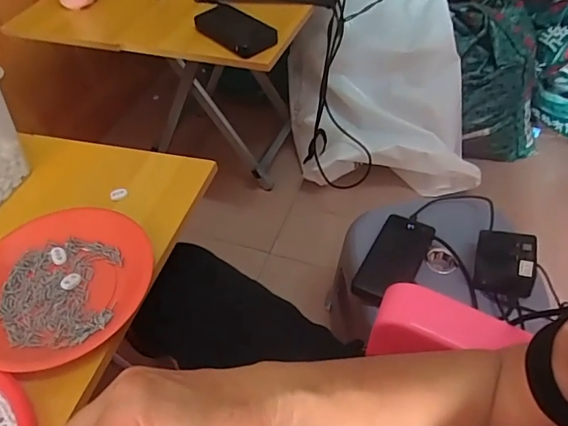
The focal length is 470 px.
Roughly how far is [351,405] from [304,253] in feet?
2.640

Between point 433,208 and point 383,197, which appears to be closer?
point 433,208

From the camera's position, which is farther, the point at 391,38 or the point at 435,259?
the point at 391,38

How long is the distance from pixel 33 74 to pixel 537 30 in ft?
3.728

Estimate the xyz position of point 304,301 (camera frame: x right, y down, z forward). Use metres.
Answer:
(0.043, 0.201, 1.055)

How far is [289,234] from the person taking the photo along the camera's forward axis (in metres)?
1.148

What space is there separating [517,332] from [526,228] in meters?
0.774

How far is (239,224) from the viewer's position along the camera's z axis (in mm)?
1193

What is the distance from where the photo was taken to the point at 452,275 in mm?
702

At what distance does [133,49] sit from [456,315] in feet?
2.208

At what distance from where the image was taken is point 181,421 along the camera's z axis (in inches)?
9.74

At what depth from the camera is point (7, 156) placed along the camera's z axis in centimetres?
56.2

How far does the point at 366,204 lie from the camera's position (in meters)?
1.197

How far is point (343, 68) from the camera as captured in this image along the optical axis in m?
1.086

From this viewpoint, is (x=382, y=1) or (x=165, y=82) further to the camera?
(x=165, y=82)

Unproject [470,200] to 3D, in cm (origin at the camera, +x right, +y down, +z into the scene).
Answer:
(28.6, -1.9, 75.3)

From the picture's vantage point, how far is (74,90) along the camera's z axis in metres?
1.119

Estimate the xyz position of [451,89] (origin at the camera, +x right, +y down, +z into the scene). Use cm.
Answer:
(36.8, -27.2, 108.6)

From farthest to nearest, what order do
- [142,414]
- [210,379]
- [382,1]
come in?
[382,1] → [210,379] → [142,414]

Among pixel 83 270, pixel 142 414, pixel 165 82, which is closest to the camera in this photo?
pixel 142 414

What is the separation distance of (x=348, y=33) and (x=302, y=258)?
1.658ft

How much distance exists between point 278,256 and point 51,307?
691mm

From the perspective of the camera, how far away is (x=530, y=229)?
1121 mm
